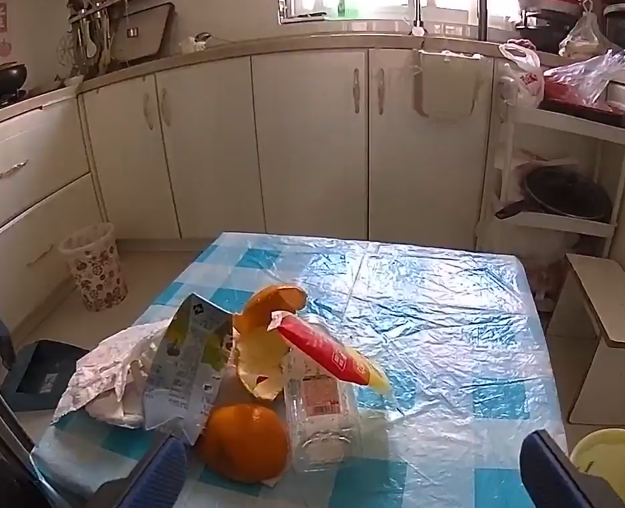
The surface at (223, 437) closer than the surface at (68, 80)? Reply YES or NO.
YES
In terms of distance from the camera, by what margin does the surface at (350, 63) exceed the surface at (500, 52)? No need to be exact.
Depth difference is 0.19 m.
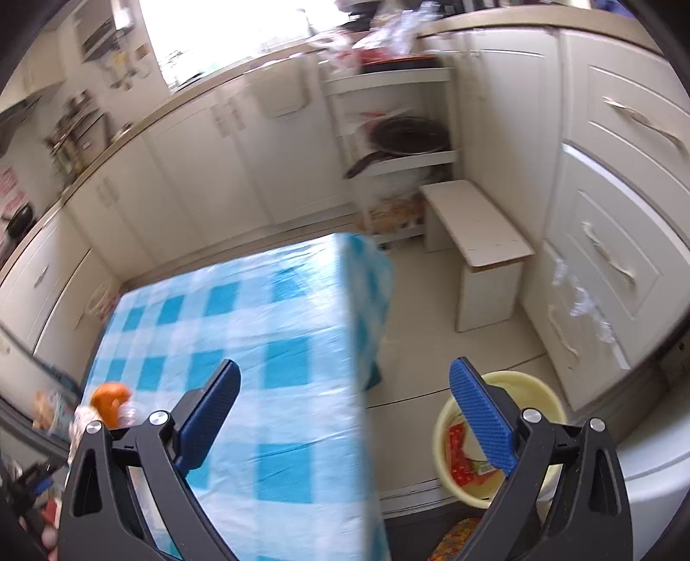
The surface at (163, 148) closer than the surface at (277, 399)? Reply YES or NO.
NO
In terms of distance from the camera, by what margin does the surface at (208, 168) exceed the surface at (348, 108)? No need to be exact.
Depth difference is 0.11 m.
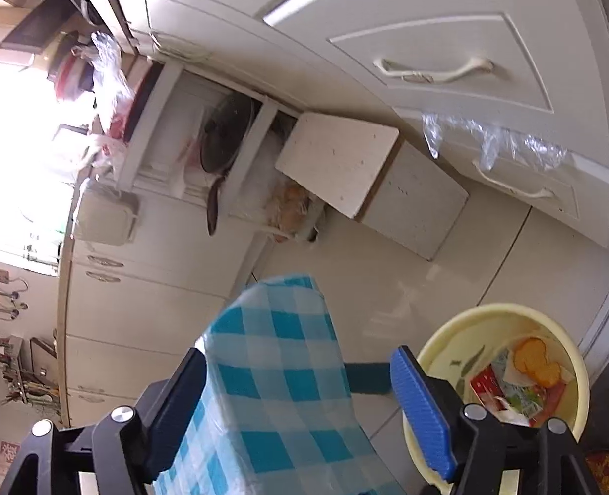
The surface at (344, 47) closer than the surface at (295, 334)? Reply YES or NO.
YES
In terms of distance from the camera, by what margin does the surface at (123, 386) exceed the surface at (375, 23)? No need to be exact.
Depth difference is 0.97 m.
